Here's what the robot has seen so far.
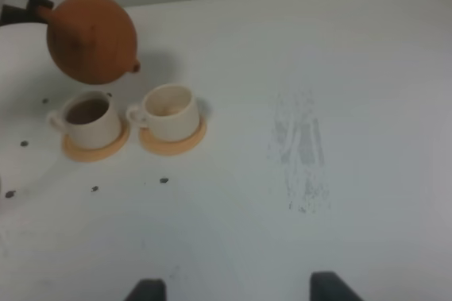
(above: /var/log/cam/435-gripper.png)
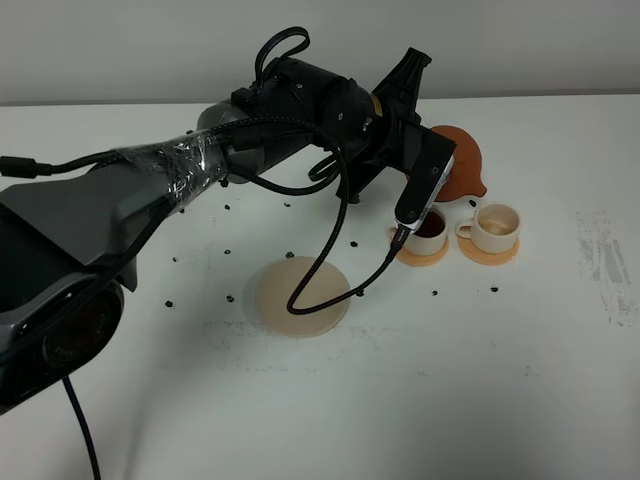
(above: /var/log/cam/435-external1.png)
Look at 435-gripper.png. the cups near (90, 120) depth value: 0.520 m
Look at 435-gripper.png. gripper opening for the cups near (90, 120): 0.055 m
